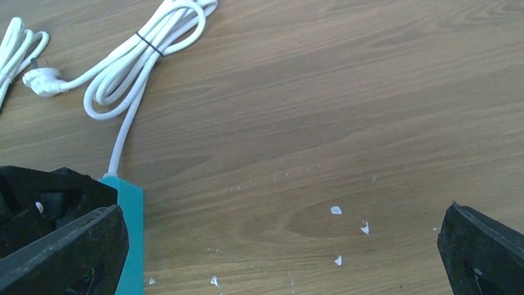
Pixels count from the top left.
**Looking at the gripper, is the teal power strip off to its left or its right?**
Left

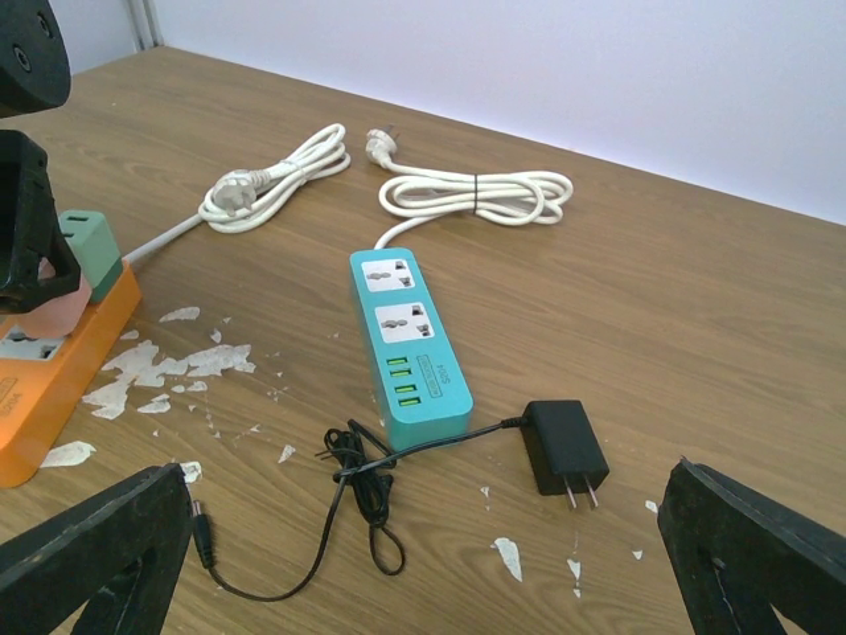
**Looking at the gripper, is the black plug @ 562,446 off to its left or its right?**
Right

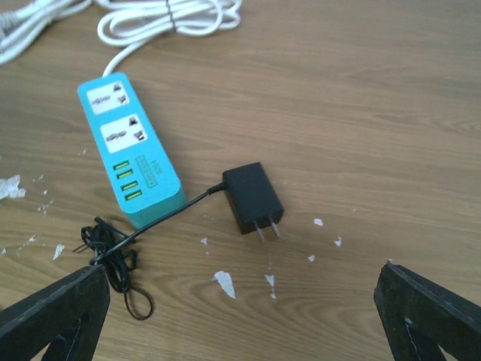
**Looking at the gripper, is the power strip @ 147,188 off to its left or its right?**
Left

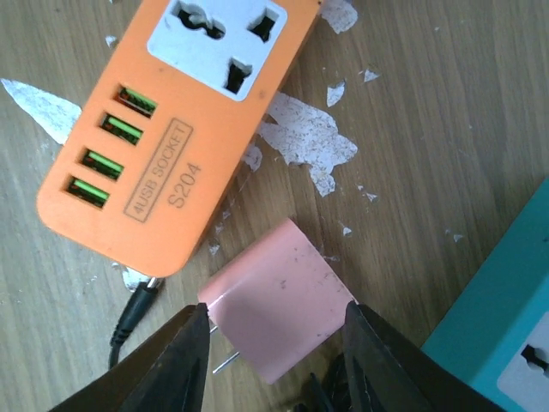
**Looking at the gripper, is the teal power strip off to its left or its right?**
Right

